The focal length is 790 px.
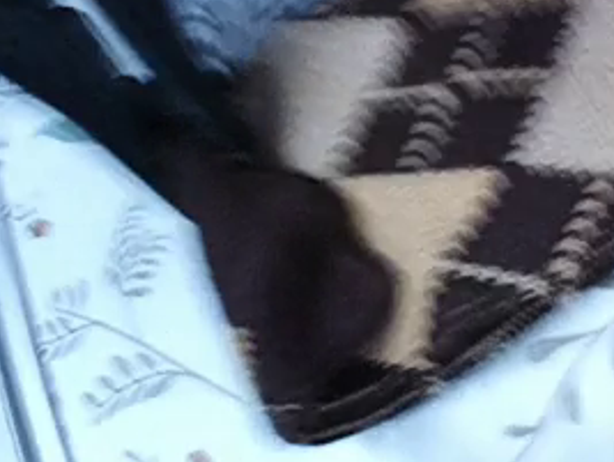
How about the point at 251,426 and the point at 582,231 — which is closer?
the point at 582,231

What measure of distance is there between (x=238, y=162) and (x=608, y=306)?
0.245ft

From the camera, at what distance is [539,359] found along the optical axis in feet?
0.414

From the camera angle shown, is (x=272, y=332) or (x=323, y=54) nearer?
(x=272, y=332)

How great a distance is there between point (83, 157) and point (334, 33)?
0.271 feet

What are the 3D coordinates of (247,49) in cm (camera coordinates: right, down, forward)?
(-1.4, -4.2, 17.8)

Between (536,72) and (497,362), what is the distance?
51 millimetres

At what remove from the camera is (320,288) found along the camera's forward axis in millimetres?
138

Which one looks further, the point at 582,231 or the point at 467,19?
the point at 467,19

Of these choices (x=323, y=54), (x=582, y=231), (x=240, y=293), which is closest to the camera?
(x=582, y=231)

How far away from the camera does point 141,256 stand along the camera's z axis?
185mm

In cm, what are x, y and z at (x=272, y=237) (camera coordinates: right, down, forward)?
(-0.6, 0.1, 14.0)

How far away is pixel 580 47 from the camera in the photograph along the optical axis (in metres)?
0.129

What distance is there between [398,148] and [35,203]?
118 millimetres

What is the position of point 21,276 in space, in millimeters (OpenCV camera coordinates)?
(-81, 14, 213)

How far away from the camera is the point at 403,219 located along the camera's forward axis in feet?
0.459

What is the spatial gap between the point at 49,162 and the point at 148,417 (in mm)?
84

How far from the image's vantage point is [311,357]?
0.136 metres

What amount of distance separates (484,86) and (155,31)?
6.0 cm

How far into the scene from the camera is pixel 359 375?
135 mm

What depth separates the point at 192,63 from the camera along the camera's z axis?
14.3 cm

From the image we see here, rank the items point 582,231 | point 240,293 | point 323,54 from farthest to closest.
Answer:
point 323,54
point 240,293
point 582,231

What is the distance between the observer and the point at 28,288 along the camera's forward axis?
21.0 centimetres
